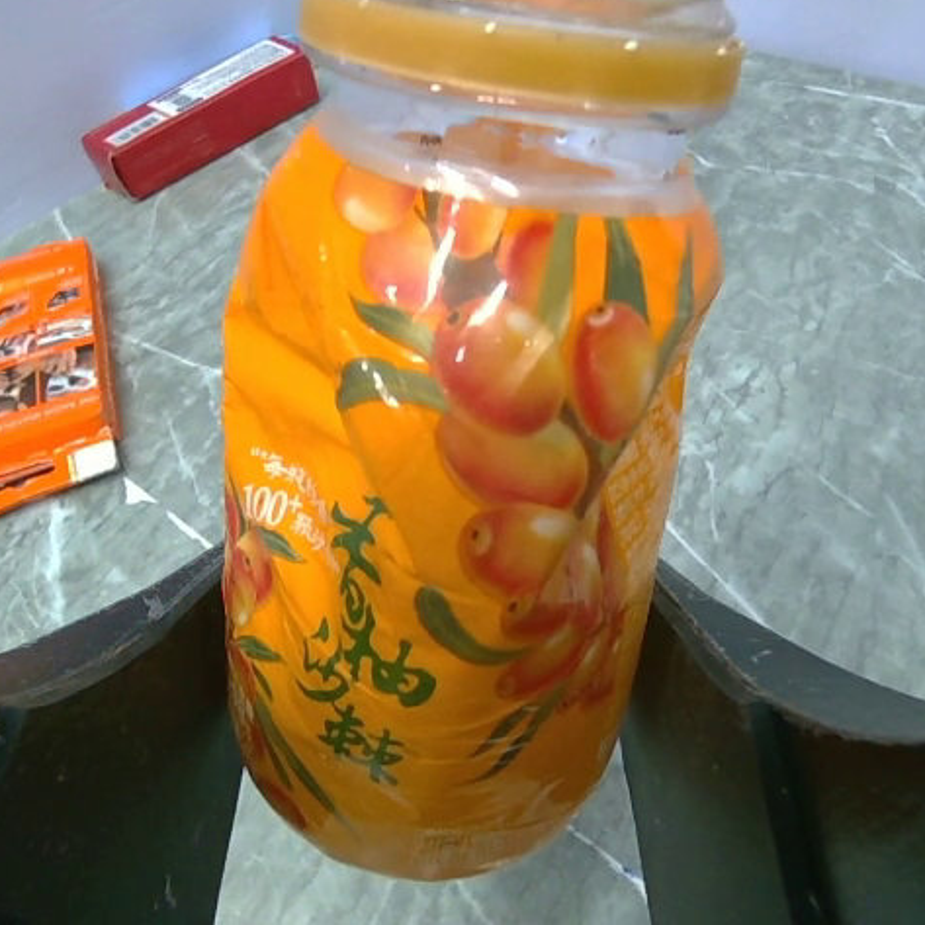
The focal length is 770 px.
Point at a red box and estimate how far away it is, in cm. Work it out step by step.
Pixel: (204, 114)
Edges: (184, 82), (222, 155)
Size in pixels = √((222 − 184)² + (155 − 82)²) = 82 px
True size ≈ 6.0 cm
Distance from the camera = focal length × true size ÷ size in pixels = 770 × 6.0 ÷ 82 = 56.3 cm
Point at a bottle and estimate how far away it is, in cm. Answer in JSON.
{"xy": [466, 478], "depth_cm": 7.0}
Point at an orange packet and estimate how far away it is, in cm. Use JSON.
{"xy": [8, 388], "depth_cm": 41.0}
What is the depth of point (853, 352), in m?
0.406
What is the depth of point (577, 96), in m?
0.064
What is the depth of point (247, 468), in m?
0.086
